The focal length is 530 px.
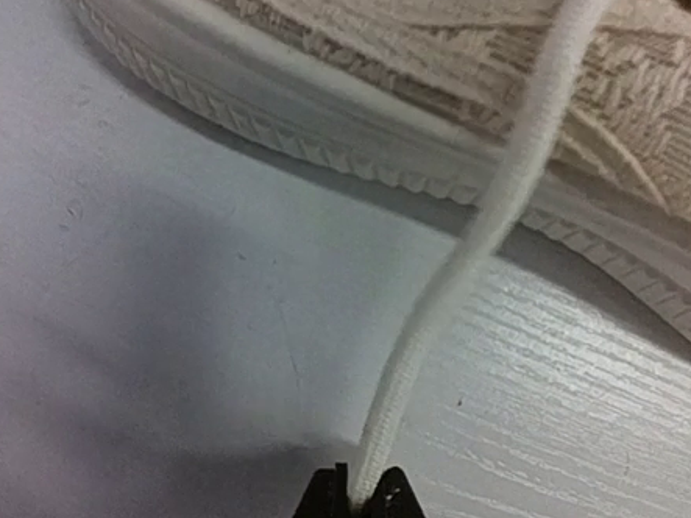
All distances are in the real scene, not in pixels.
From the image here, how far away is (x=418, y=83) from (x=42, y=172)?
10.5 centimetres

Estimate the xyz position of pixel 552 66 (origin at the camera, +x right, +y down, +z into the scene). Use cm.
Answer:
(2.6, -2.3, 5.9)

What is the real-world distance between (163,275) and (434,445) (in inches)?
2.78

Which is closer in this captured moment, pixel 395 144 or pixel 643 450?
pixel 395 144

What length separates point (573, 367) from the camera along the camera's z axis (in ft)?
0.35

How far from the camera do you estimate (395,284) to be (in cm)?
11.3

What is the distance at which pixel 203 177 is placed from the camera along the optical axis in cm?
11.9

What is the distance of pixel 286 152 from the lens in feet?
0.36

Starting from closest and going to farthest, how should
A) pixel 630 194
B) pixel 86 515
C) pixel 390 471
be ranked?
pixel 630 194, pixel 390 471, pixel 86 515

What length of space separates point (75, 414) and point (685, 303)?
0.14m

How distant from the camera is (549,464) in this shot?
0.10m

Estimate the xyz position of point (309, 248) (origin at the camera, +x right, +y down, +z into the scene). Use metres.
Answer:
(-0.008, -0.002, 0.115)

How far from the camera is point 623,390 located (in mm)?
106

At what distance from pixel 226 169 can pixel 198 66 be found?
34 mm

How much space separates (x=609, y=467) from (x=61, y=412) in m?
0.13

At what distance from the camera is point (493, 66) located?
63 millimetres

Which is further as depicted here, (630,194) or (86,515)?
(86,515)

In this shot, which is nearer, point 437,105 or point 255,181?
point 437,105

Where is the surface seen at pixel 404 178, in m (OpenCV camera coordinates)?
(0.011, -0.015, 0.099)

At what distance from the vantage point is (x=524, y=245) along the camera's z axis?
0.11 meters

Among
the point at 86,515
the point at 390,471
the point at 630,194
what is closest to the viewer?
the point at 630,194

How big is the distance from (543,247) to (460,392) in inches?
1.43

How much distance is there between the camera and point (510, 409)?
0.11m
